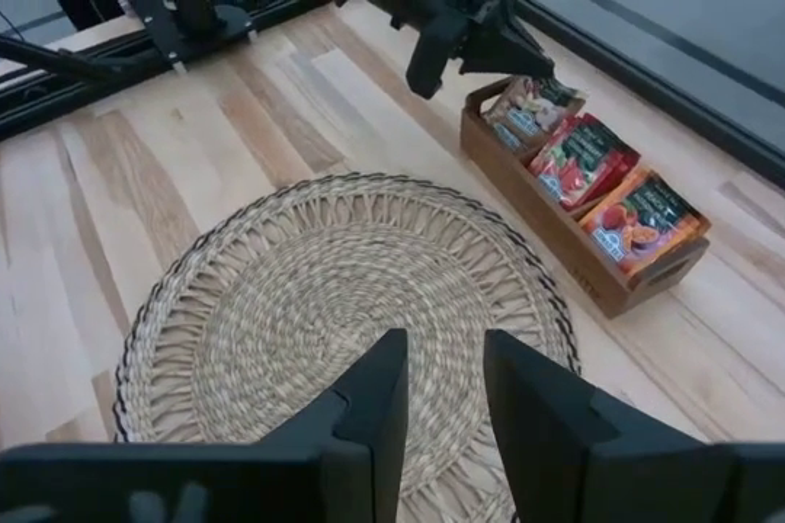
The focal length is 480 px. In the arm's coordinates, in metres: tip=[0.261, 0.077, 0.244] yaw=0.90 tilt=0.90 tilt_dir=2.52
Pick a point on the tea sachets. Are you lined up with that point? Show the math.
Tea sachets: at (596, 175)
Going straight down, the gripper lands at: (439, 479)
Error right in the image ≈ 0.139 m
Error up in the image ≈ 0.227 m
Image right, in the arm's axes = (cos(yaw), sin(yaw)) = (cos(0.90), sin(0.90)) = (0.622, 0.783)
Image up, in the arm's axes = (-sin(yaw), cos(yaw)) = (-0.783, 0.622)
Move = error right · image right + error up · image up = 0.139 · (0.622, 0.783) + 0.227 · (-0.783, 0.622) = (-0.091, 0.250) m
Target = tip + move = (0.261, 0.077) + (-0.091, 0.250) = (0.170, 0.327) m
Distance to move = √((-0.091)² + 0.250²) = 0.266 m
Lined up (within 0.02 m)? 0.266 ≥ 0.02, so no
